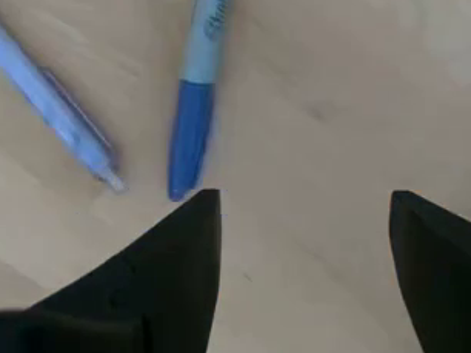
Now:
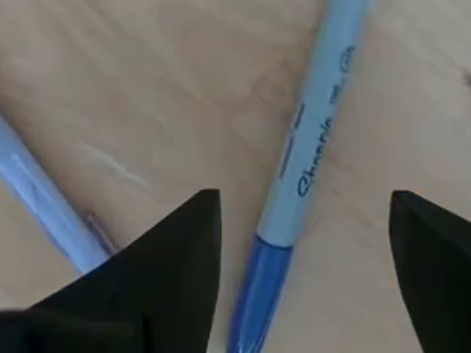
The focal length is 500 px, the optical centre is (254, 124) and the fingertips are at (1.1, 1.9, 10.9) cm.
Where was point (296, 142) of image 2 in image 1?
out of view
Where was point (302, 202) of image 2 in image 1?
[213, 46]
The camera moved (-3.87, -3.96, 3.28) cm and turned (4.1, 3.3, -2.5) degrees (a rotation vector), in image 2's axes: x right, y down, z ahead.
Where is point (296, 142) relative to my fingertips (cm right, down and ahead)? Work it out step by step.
Match in image 1: out of view, so can't triangulate
Depth by eye ~ 15.2 cm
Right of the camera = (x - centre x) * depth / focal length = (296 - 254) * 15.2 / 500 = 1.3 cm
Down from the camera = (y - centre y) * depth / focal length = (142 - 124) * 15.2 / 500 = 0.5 cm
Offset = (right, down, depth) - fingertips = (1.3, 0.5, 15.2) - (1.1, 1.9, 10.9) = (0.2, -1.4, 4.3) cm
Would the fingertips close on that exact spot? no
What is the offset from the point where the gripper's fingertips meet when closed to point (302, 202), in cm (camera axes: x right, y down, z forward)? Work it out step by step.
Match in image 1: (213, 46)
Lens distortion: small
Corrected for the turn = (213, 46) rotated by (-4.1, -3.3, 2.5) degrees = (187, 80)
Disparity in y = 80 - 202 = -122 px
Pixels from centre = 80 - 124 = -44 px
Depth = (focal length * move down - pixels from centre * move ahead) / disparity = (500 * (-3.96) - (-44) * 3.28) / (-122) = (-1980 - (-144.32)) / (-122) = -1835.68 / (-122) = 15.0 cm
Right of the camera = (x - centre x) * depth / focal length = (302 - 254) * 15.0 / 500 = 1.4 cm
Down from the camera = (y - centre y) * depth / focal length = (202 - 124) * 15.0 / 500 = 2.3 cm
Offset = (right, down, depth) - fingertips = (1.4, 2.3, 15.0) - (1.1, 1.9, 10.9) = (0.3, 0.4, 4.1) cm
Would the fingertips close on that exact spot? no
